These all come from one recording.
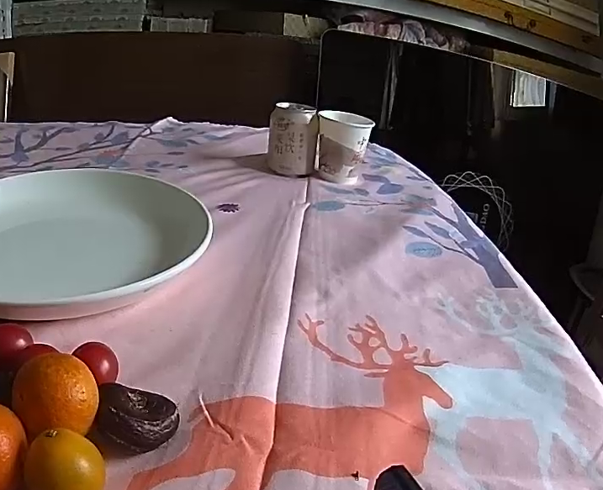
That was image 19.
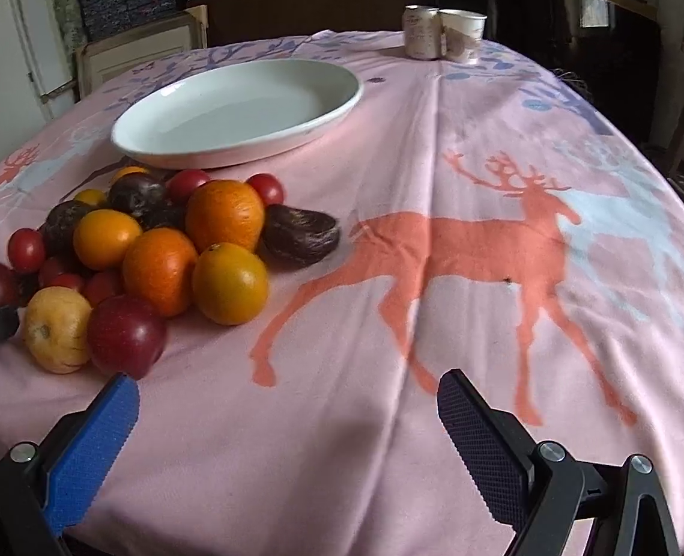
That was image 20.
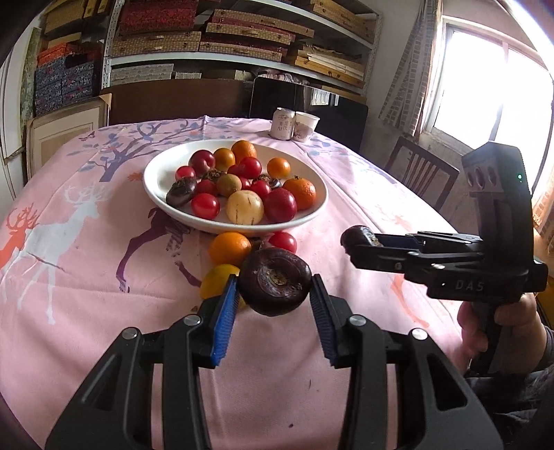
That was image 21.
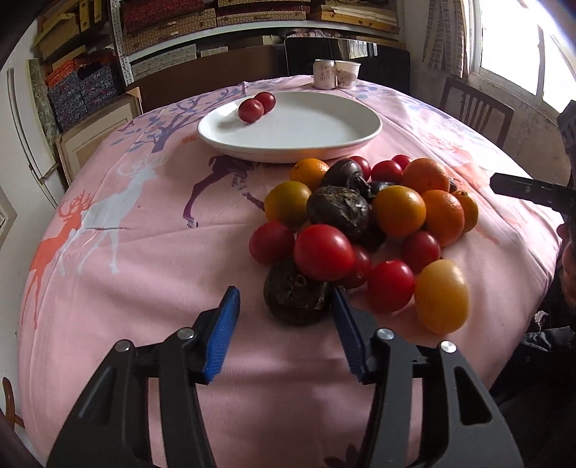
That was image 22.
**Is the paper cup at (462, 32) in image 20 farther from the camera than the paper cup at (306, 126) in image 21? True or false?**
False.

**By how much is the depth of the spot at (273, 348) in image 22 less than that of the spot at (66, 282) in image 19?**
25 cm.

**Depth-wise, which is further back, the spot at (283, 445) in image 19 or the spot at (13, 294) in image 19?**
The spot at (13, 294) in image 19.

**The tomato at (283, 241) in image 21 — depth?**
20 cm.

